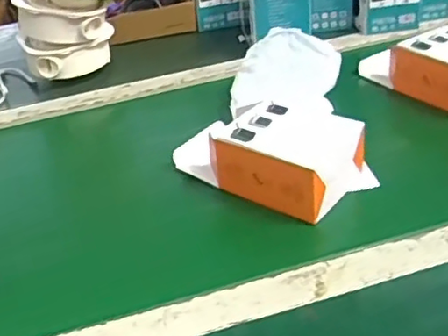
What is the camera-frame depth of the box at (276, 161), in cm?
61.7
